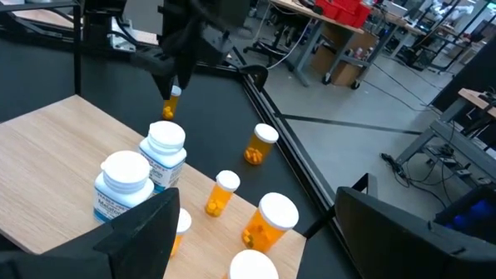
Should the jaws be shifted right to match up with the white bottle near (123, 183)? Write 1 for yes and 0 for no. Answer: 0
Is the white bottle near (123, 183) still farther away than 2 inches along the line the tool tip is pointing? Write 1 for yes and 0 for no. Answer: 1
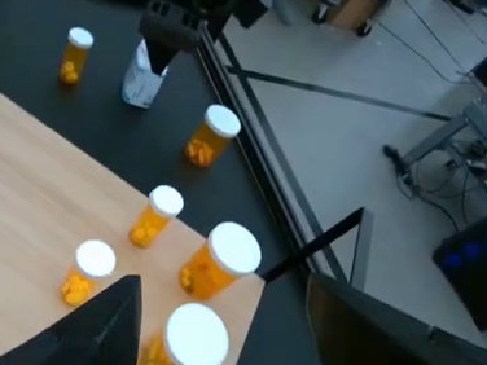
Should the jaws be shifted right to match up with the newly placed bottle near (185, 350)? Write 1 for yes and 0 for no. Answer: 0
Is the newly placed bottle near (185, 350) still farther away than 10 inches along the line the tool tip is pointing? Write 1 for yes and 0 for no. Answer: 0
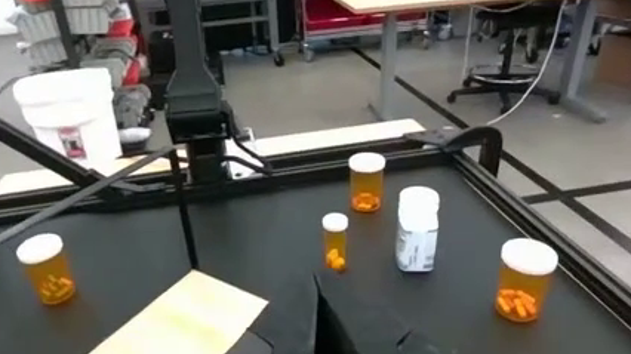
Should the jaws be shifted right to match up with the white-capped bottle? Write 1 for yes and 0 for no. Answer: 1
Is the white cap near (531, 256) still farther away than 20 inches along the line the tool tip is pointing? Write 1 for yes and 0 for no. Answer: 0
